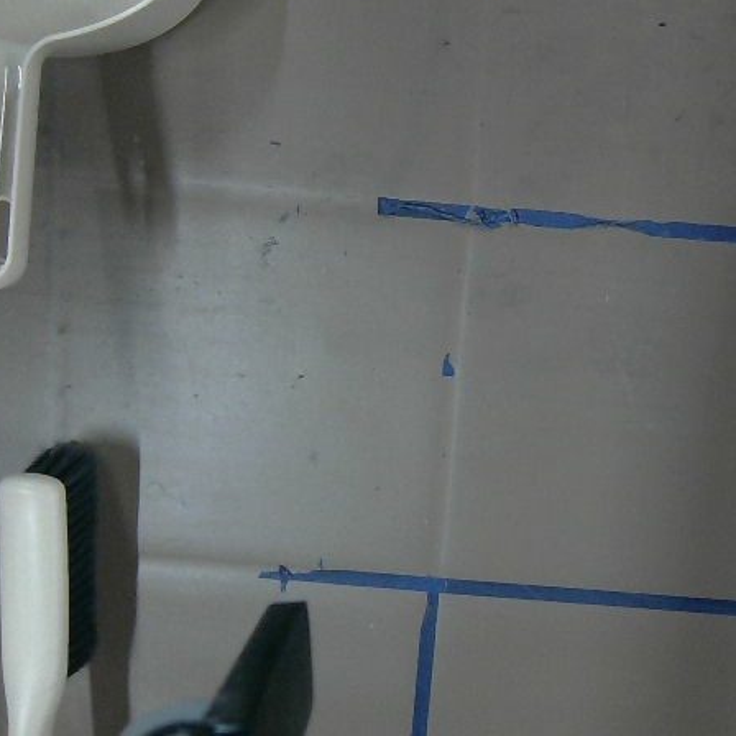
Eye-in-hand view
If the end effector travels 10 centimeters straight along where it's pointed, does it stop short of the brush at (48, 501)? Yes
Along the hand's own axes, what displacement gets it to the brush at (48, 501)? 26.0 centimeters left, 6.4 centimeters down and 26.8 centimeters forward
